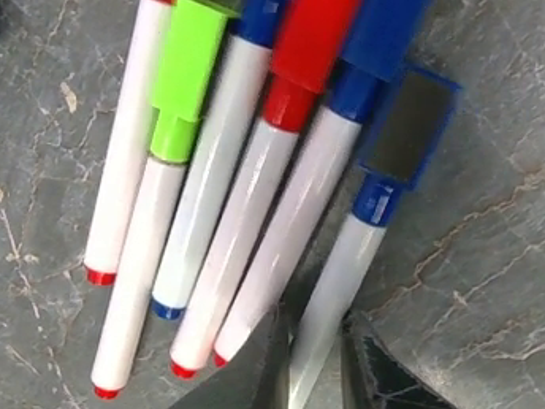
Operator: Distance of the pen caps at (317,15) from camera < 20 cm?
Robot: Yes.
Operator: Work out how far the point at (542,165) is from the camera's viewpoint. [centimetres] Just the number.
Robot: 13
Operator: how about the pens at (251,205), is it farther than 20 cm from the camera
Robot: No.
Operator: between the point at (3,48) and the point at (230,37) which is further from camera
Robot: point at (3,48)
